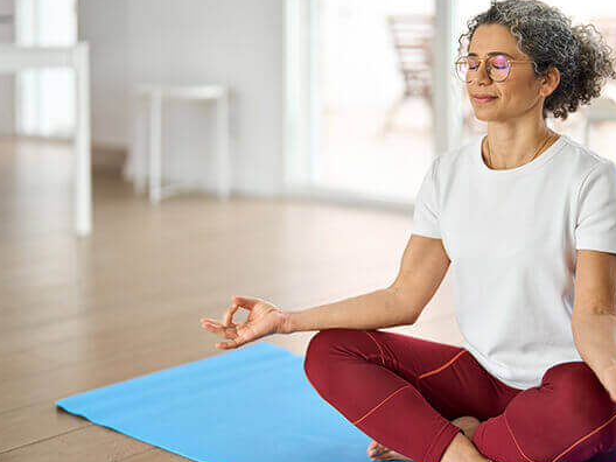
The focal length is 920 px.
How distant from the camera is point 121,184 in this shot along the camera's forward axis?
5694 millimetres

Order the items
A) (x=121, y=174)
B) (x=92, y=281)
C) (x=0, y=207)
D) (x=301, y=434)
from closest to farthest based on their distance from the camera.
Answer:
(x=301, y=434), (x=92, y=281), (x=0, y=207), (x=121, y=174)

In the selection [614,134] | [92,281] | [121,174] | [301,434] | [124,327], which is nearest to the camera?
[301,434]

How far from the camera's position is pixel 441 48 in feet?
14.2

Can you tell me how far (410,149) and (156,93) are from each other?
4.54 ft

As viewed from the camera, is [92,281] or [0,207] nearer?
[92,281]

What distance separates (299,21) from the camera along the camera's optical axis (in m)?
5.03

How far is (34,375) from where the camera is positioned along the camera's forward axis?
7.11 feet

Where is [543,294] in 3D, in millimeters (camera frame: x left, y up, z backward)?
(-361, -98, -1404)

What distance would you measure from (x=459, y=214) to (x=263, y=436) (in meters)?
0.59

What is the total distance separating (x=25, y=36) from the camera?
8069 millimetres

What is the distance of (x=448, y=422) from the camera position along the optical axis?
1428 millimetres

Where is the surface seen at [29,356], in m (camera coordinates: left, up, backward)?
(0.69, -0.31, -2.32)

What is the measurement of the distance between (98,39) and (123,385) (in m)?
4.63

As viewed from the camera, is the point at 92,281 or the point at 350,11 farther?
the point at 350,11

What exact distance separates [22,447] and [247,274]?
1606 mm

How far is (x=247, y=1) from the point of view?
5.15 meters

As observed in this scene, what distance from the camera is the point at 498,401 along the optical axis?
153 cm

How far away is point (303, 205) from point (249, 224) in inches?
24.3

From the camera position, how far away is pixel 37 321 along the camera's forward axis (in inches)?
104

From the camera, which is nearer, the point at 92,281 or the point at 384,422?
the point at 384,422

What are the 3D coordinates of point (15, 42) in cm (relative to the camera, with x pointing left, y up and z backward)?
(250, 161, -800)

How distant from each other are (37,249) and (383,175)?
1.85m
